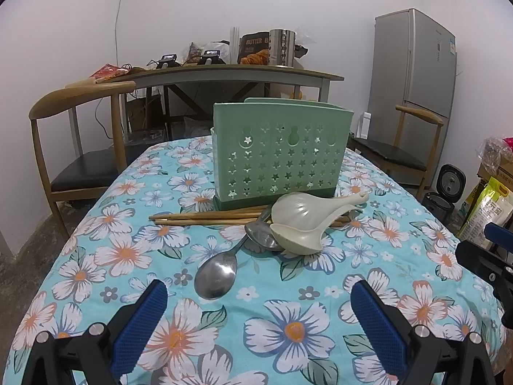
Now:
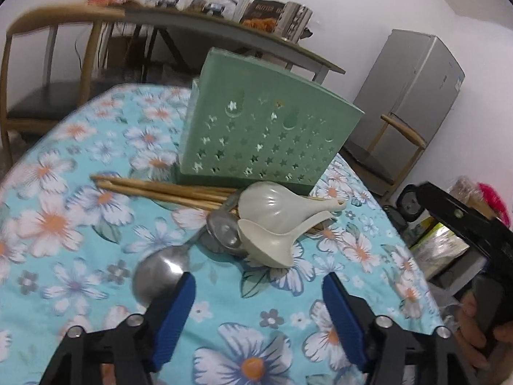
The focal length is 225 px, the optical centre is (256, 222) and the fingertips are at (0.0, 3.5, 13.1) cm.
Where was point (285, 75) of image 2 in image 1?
[277, 104]
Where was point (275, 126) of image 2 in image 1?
[283, 146]
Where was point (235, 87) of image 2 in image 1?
[241, 126]
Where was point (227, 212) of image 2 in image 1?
[263, 222]
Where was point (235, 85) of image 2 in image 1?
[241, 124]
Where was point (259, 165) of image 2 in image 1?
[282, 181]
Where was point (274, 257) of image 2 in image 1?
[304, 245]
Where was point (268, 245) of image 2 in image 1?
[299, 239]
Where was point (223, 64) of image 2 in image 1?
[227, 111]
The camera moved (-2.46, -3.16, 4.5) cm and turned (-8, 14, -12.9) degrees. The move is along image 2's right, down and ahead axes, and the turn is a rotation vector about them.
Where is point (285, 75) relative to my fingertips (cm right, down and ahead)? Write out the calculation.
Match in image 1: (277, 104)
Lens distortion: significant, but it mostly cancels in the depth
Corrected for the turn = (277, 104) rotated by (8, -14, 12.9) degrees = (253, 64)
Disparity in x = 253 - 285 = -32 px
Pixels from centre = 253 - 256 = -3 px
Depth = (focal length * move right - pixels from centre * move ahead) / disparity = (225 * (-2.46) - (-3) * 4.5) / (-32) = (-553.5 - (-13.5)) / (-32) = -540 / (-32) = 16.9 cm
Right of the camera ≈ 2.6 cm
Down from the camera ≈ -13.1 cm
From the fingertips = (right, down, depth) - fingertips = (2.6, -13.1, 16.9) - (0.0, 3.5, 13.1) = (2.6, -16.6, 3.8) cm
Between the fingers? no
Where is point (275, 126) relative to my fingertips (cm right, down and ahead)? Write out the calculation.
Match in image 1: (283, 146)
Lens distortion: small
Corrected for the turn = (283, 146) rotated by (8, -14, 12.9) degrees = (249, 112)
Disparity in x = 249 - 275 = -26 px
Pixels from centre = 249 - 256 = -7 px
Depth = (focal length * move right - pixels from centre * move ahead) / disparity = (225 * (-2.46) - (-7) * 4.5) / (-26) = (-553.5 - (-31.5)) / (-26) = -522 / (-26) = 20.1 cm
Right of the camera ≈ 1.8 cm
Down from the camera ≈ -9.1 cm
From the fingertips = (right, down, depth) - fingertips = (1.8, -9.1, 20.1) - (0.0, 3.5, 13.1) = (1.8, -12.6, 7.0) cm
Between the fingers? no
